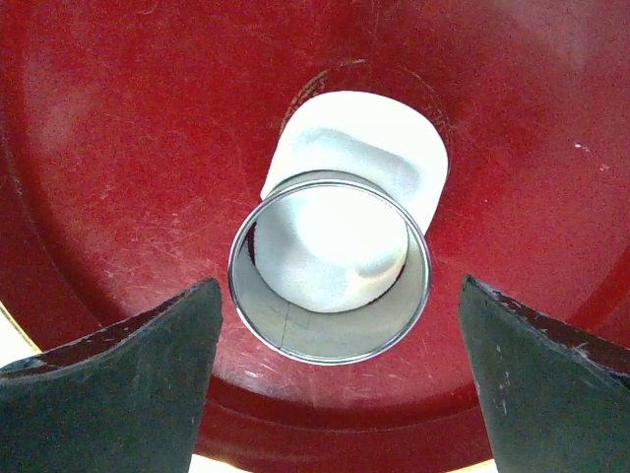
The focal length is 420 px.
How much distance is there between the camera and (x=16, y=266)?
0.17 metres

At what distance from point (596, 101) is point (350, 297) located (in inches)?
5.00

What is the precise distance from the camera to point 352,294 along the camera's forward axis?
180 millimetres

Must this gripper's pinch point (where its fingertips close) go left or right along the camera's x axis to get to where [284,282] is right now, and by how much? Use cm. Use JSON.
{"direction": "left", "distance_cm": 2.1}

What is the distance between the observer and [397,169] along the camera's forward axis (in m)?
0.15

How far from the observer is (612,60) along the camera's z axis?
15.7cm

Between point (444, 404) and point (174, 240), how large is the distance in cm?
15.3

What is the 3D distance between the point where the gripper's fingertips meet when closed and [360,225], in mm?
30

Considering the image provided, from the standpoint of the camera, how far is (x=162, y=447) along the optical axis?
101 millimetres

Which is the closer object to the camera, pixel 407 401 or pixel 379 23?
pixel 379 23

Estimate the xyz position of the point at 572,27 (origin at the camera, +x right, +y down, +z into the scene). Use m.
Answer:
(0.098, -0.080, 0.154)

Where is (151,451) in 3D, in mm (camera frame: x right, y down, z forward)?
(-36, 48, 95)

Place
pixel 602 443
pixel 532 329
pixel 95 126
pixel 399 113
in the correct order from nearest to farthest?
1. pixel 602 443
2. pixel 532 329
3. pixel 399 113
4. pixel 95 126

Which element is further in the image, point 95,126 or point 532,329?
point 95,126

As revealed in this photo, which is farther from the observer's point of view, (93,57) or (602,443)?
(93,57)

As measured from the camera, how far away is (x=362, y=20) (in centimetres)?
15.5

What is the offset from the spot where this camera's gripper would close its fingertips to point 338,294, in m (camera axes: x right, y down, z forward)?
(0.001, 0.007, 0.031)

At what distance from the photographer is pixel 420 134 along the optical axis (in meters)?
0.15

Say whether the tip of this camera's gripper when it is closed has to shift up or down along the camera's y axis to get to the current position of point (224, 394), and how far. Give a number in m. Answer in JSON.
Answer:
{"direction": "down", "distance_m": 0.060}

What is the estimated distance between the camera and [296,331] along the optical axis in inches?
6.69

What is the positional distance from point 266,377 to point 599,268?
16.4cm

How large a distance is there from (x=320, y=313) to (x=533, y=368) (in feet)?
0.34

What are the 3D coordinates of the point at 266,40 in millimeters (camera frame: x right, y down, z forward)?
(-18, -73, 159)

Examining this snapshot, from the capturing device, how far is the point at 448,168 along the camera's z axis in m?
0.17

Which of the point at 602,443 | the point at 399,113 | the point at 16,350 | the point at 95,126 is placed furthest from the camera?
the point at 16,350

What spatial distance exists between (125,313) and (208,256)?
0.160 feet

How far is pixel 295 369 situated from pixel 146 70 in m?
0.14
